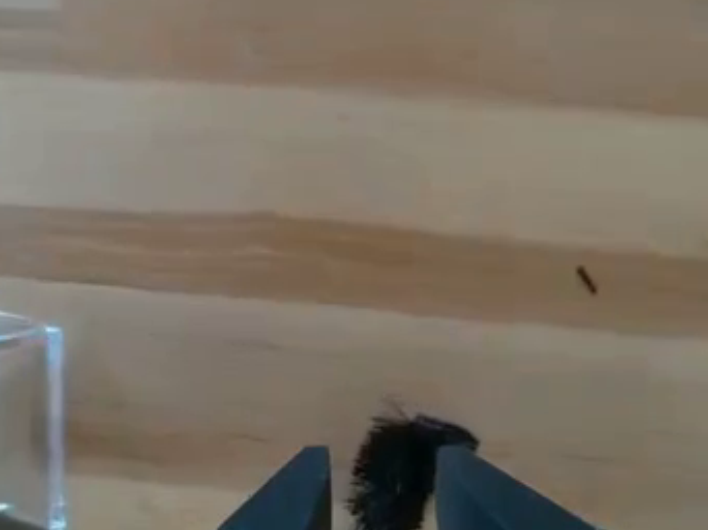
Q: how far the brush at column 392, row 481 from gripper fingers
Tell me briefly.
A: The straight-line distance between the gripper tips and the brush at column 392, row 481 is 3.8cm.
